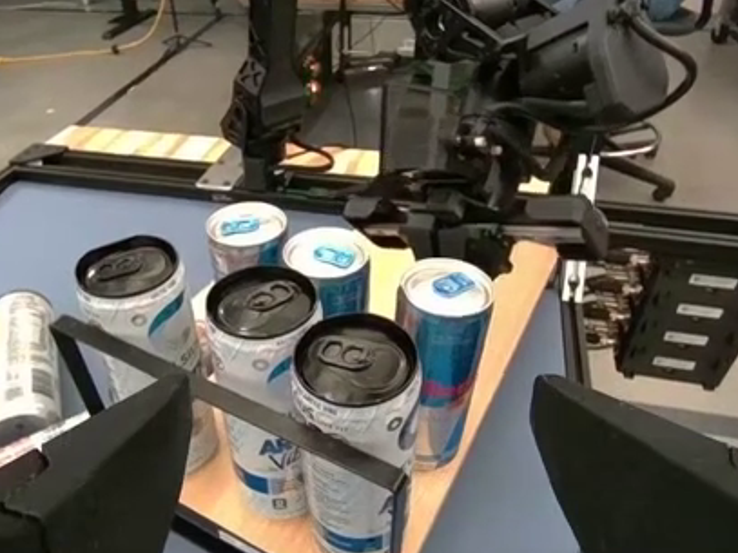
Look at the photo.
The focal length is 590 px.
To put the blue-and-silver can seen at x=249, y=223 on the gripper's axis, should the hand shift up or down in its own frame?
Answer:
down
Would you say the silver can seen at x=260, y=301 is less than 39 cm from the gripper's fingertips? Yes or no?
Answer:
yes
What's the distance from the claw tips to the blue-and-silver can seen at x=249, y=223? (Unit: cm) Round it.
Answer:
about 29 cm
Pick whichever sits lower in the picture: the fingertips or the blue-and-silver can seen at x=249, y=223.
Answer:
the fingertips
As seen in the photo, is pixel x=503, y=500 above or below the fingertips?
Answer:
below
